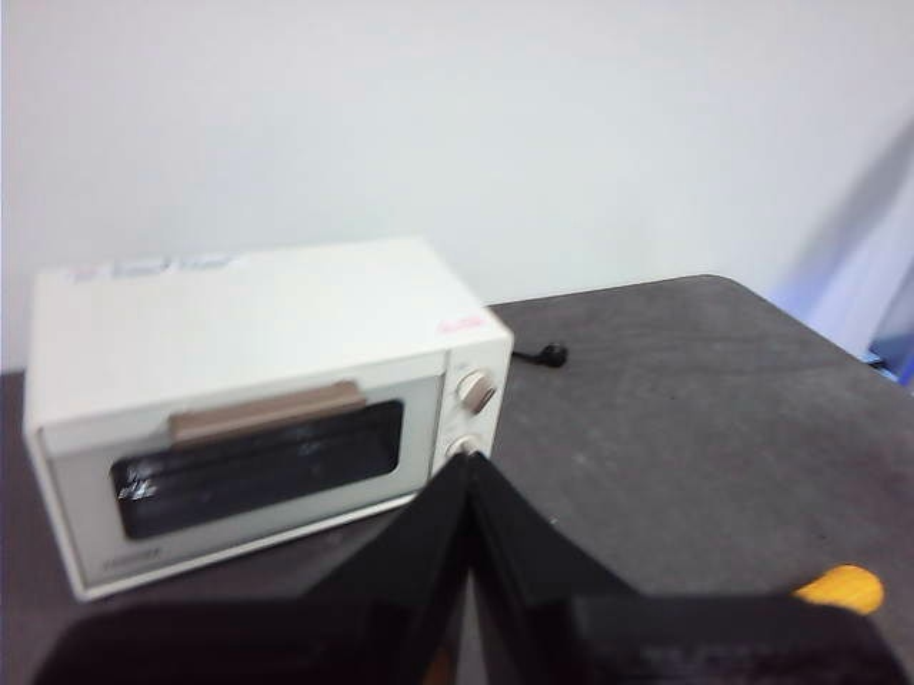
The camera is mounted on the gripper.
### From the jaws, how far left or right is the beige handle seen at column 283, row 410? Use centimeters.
Left 13 cm.

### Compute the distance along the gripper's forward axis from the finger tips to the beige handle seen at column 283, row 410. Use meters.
0.30 m.

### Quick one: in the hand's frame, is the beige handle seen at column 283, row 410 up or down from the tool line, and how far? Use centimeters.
Down 13 cm.

